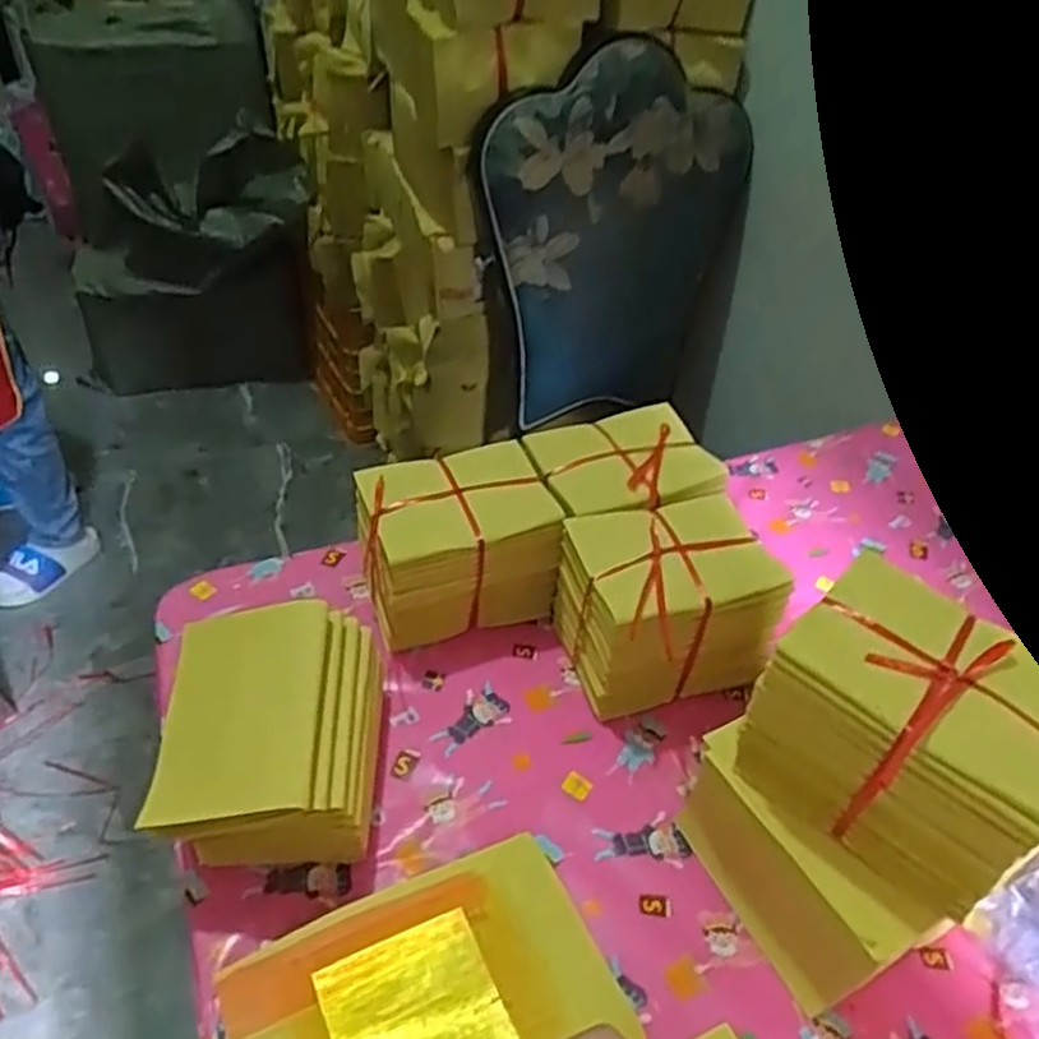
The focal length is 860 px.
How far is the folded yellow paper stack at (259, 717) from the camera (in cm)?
63.4
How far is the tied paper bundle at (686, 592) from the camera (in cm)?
75.8
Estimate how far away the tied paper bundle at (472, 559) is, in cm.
79.6
